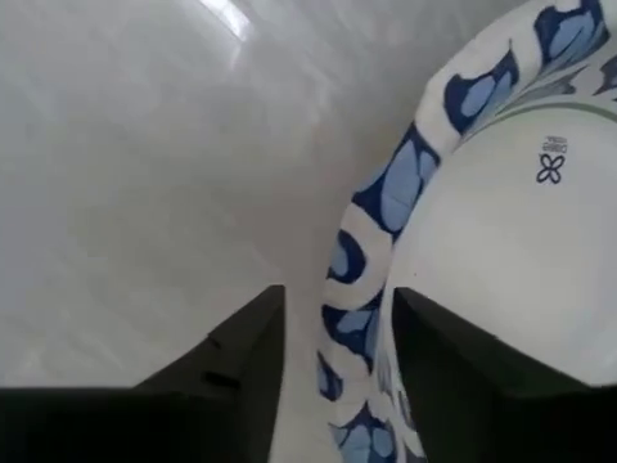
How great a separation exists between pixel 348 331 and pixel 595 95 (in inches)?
4.51

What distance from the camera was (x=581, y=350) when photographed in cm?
15.4

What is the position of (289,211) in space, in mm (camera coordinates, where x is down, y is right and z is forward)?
(-5, -5, 115)

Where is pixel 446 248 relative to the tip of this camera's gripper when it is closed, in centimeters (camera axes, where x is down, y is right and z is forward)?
(-1.4, 3.6, 2.4)

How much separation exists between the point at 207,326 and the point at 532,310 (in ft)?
0.37

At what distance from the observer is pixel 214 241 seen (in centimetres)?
11.1

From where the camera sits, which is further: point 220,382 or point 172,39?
point 172,39

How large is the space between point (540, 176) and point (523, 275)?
0.112 ft

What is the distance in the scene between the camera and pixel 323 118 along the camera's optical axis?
112mm

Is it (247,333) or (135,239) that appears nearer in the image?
(247,333)

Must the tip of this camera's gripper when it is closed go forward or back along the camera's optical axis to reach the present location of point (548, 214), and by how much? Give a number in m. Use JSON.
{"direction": "forward", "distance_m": 0.035}

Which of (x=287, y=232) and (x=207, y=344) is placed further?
(x=287, y=232)

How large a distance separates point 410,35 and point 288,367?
3.94 inches

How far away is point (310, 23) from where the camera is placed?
0.351ft

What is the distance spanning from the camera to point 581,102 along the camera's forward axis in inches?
5.32

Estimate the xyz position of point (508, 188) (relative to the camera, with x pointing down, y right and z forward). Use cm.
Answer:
(-1.4, 6.5, 13.7)

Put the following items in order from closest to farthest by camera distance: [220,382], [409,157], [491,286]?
1. [220,382]
2. [409,157]
3. [491,286]

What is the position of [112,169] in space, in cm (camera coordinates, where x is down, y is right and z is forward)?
(-1.6, -4.9, 10.3)

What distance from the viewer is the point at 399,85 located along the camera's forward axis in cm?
11.5

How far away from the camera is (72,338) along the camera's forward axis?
0.353ft

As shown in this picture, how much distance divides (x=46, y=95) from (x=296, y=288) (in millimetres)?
80

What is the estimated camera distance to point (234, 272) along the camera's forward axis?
114mm

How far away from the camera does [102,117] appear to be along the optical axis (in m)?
0.10

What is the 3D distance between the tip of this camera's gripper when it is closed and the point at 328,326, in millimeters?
19

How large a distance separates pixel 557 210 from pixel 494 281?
0.03 m

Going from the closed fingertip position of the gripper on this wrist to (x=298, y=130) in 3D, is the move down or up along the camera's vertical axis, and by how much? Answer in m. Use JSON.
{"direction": "up", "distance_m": 0.046}

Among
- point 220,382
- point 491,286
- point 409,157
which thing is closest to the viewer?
point 220,382
